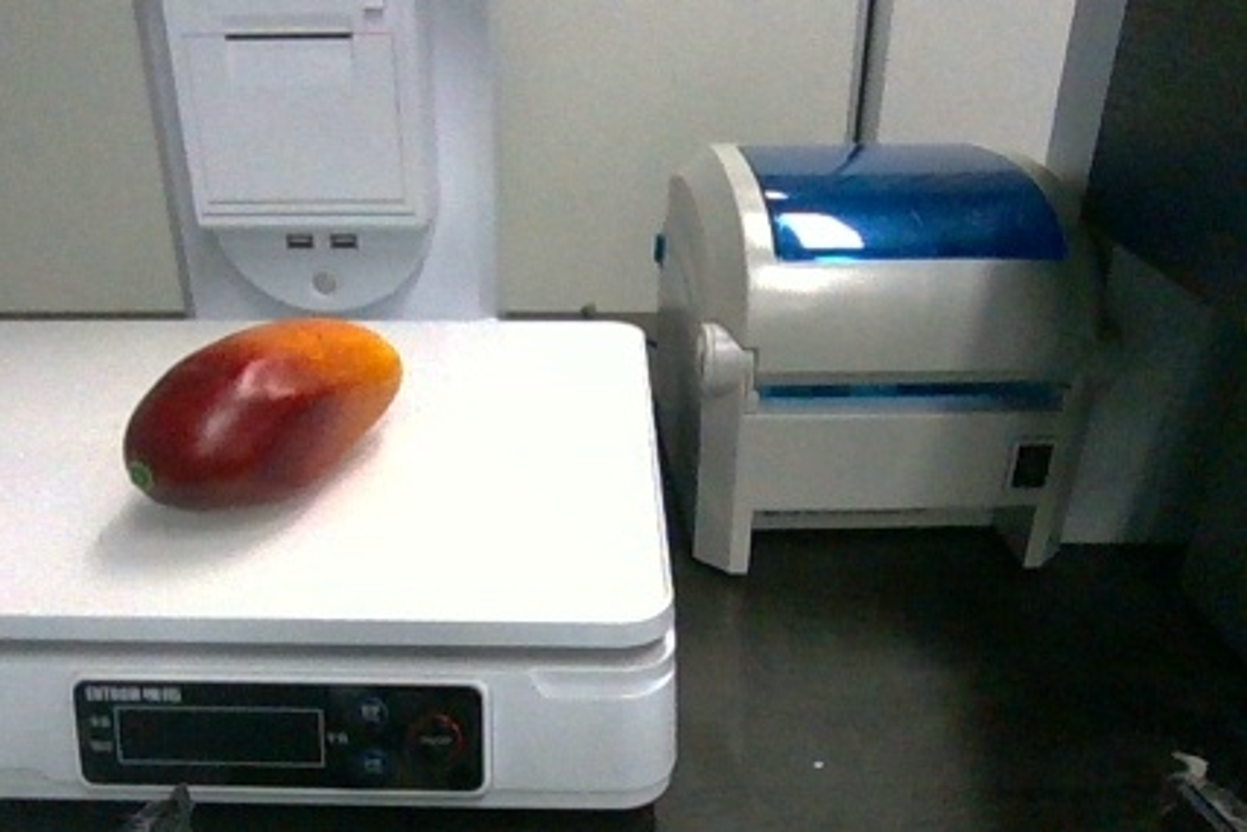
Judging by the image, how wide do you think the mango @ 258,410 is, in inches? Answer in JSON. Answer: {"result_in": 2.4}
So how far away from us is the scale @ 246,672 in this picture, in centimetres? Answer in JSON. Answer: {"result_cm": 37.2}
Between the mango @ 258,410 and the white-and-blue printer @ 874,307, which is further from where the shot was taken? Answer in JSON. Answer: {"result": "white-and-blue printer"}
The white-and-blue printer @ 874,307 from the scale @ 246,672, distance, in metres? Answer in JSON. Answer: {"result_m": 0.299}
